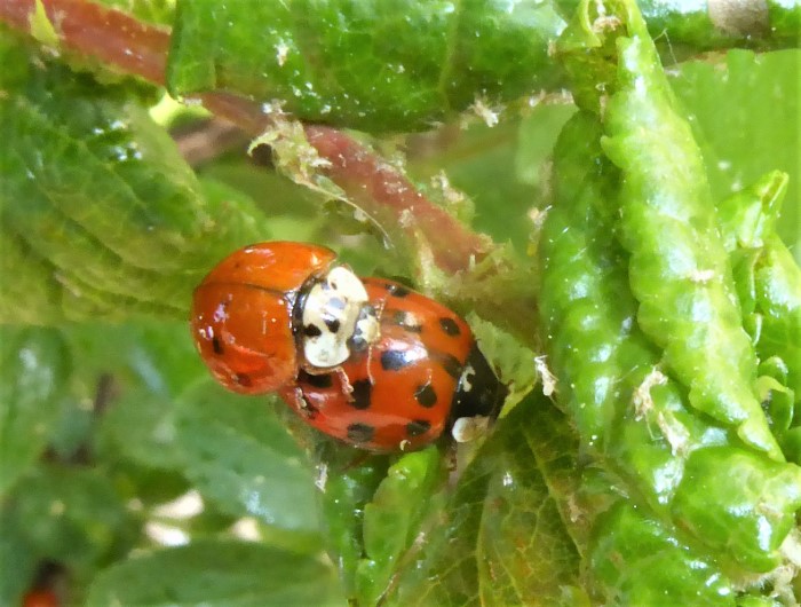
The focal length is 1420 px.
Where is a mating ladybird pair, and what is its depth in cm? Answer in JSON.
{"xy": [341, 347], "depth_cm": 4.7}
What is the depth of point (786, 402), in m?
0.04
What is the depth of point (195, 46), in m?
0.04
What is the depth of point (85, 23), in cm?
4.5
